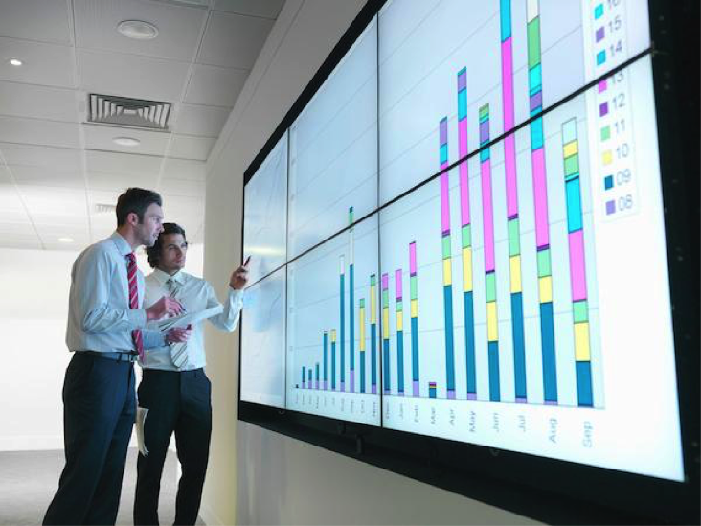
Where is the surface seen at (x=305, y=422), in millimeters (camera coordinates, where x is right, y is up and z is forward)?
(-143, -510, 2145)

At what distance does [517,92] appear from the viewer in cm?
112

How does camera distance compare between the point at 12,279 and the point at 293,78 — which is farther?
the point at 12,279

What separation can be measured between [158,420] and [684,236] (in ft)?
7.64

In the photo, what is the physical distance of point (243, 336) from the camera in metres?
3.07

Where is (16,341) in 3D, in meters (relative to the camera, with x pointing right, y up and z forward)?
(-4.28, -1.01, 8.57)

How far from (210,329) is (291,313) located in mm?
2030

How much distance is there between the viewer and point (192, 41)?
3.09 metres

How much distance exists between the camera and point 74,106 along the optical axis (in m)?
3.85

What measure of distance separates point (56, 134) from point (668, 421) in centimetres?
428

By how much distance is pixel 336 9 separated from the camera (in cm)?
210

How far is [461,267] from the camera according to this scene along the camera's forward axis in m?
1.25

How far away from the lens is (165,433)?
8.85 ft

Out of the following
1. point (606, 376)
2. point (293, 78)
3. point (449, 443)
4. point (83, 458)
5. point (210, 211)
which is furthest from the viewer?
point (210, 211)

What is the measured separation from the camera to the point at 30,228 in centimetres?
689

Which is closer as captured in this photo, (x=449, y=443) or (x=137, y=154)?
(x=449, y=443)

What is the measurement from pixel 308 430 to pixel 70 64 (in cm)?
229

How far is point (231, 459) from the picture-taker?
10.9 ft

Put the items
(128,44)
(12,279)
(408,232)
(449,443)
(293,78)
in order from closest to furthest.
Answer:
(449,443) < (408,232) < (293,78) < (128,44) < (12,279)

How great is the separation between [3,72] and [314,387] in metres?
2.53

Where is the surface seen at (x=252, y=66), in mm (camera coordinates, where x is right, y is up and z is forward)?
(-490, 980, 3336)

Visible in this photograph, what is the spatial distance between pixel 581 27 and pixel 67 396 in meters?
1.99

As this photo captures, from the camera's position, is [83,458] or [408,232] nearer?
[408,232]
